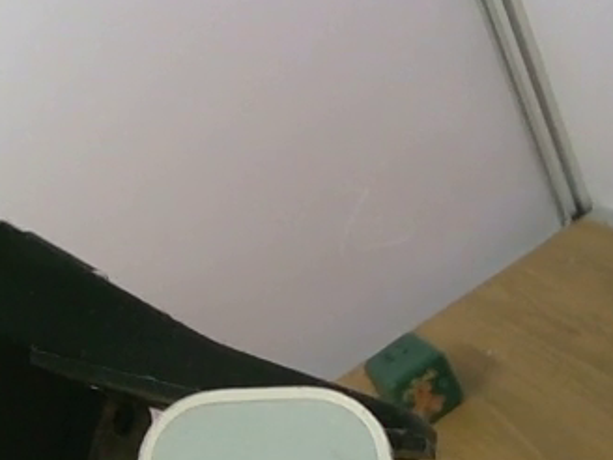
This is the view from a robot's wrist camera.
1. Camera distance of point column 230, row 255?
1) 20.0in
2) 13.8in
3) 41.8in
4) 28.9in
4)
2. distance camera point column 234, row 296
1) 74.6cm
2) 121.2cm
1)
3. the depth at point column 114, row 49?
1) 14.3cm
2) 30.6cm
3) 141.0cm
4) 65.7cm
4)
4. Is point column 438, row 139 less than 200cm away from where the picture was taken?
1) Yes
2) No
1)
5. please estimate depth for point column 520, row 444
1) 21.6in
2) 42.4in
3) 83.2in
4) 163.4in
1)
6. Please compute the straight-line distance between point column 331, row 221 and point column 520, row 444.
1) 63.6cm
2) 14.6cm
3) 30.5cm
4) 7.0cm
3)
